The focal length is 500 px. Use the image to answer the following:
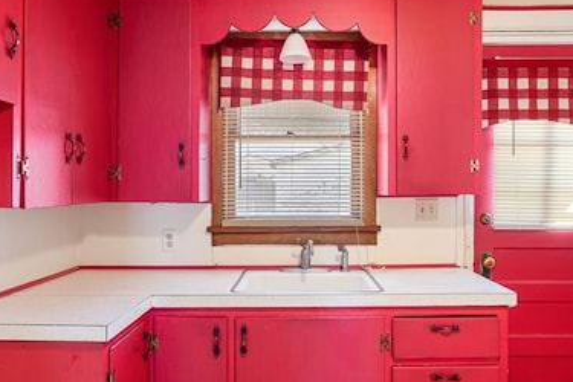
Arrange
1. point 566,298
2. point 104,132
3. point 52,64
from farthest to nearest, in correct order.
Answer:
1. point 566,298
2. point 104,132
3. point 52,64

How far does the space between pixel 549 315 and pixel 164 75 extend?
2.36m

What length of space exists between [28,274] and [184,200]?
73 cm

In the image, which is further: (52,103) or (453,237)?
(453,237)

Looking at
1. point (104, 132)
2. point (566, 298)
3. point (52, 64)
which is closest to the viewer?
point (52, 64)

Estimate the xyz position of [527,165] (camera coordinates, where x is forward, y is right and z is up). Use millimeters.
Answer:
(2681, 1305, 138)

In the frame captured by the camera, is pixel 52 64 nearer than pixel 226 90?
Yes

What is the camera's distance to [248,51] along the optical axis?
2549 millimetres

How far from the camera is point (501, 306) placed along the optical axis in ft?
6.60

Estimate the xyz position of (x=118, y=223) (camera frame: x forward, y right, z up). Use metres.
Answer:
(2.63, -0.89, -0.17)

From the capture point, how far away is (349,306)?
2009mm

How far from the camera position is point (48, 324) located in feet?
5.20

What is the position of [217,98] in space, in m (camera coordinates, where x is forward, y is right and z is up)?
(2.59, -0.36, 0.48)

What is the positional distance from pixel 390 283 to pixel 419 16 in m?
1.24

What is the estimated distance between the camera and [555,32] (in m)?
2.64

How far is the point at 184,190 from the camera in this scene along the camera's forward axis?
7.71 ft

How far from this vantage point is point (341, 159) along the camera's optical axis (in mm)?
2654

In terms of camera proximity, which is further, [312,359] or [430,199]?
[430,199]

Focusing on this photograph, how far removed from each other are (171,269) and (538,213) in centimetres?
198

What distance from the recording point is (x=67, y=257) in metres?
2.51

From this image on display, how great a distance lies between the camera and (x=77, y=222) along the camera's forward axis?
2.60 metres

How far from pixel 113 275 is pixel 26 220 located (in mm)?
494

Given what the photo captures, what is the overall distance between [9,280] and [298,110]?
1.56m
